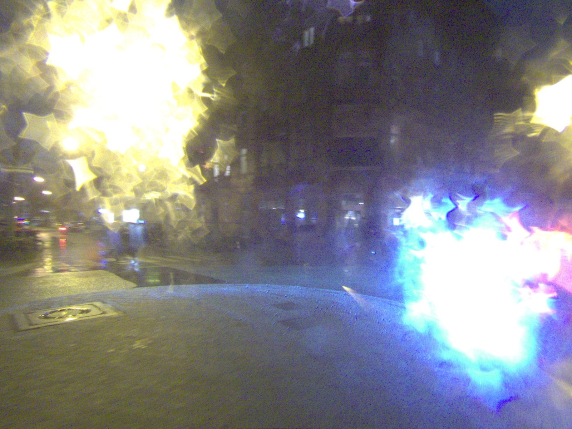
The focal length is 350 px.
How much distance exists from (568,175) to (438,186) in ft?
117

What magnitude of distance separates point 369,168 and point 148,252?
506 inches

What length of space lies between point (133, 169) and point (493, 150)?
4551 centimetres

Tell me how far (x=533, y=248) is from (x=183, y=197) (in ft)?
109

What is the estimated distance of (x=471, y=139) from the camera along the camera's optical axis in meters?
28.6

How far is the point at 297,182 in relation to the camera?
22.9m

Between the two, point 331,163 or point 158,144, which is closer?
point 331,163

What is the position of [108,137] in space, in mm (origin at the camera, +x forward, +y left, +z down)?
(37158, 18904, -7873)

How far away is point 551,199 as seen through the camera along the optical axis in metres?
43.1

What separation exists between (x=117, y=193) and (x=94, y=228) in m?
18.8

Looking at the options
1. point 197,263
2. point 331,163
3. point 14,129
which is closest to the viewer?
point 197,263

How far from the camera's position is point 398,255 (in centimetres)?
1551

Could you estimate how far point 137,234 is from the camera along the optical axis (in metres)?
29.9

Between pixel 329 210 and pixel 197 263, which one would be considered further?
pixel 329 210

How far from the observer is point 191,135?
19323mm

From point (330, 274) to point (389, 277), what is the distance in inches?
64.0

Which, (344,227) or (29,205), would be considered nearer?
(29,205)

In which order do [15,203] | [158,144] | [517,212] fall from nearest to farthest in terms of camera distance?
[15,203] → [517,212] → [158,144]

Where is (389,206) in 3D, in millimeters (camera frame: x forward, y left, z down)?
(21112, -6153, -465)

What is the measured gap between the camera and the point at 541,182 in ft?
134

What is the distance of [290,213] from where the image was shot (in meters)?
23.2

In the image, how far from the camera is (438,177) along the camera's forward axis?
2516 centimetres

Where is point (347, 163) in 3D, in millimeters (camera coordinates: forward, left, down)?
(19845, -3446, -2728)
